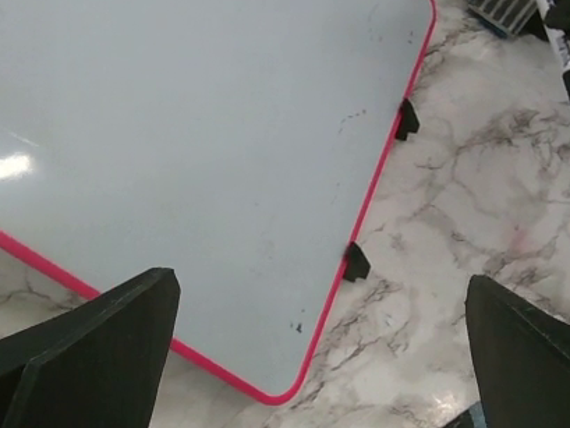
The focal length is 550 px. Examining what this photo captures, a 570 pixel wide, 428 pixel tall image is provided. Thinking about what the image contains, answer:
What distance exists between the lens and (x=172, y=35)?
32.0cm

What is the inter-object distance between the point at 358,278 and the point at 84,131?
0.22 meters

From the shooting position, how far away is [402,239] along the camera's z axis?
0.45m

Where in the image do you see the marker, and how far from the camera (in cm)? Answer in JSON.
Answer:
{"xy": [560, 46], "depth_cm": 35.0}

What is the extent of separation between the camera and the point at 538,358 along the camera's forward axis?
0.09 m

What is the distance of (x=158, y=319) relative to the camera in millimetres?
137

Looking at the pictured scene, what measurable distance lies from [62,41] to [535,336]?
25.9cm

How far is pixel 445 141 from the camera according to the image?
51.1cm

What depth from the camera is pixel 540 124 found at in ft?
1.84

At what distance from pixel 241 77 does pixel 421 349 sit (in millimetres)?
244

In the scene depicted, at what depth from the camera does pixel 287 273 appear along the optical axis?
360 millimetres

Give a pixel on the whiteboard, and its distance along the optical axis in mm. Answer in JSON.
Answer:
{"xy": [153, 73], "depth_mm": 309}

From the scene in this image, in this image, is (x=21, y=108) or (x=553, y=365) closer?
(x=553, y=365)

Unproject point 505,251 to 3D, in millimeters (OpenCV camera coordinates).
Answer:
(201, 34, 480)

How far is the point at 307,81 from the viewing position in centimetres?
39.3

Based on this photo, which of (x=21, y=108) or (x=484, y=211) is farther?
(x=484, y=211)

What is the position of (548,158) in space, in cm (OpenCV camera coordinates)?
(27.4, -5.8, 54.4)

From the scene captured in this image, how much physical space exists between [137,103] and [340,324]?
0.21 metres

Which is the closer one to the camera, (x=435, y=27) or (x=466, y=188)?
(x=466, y=188)
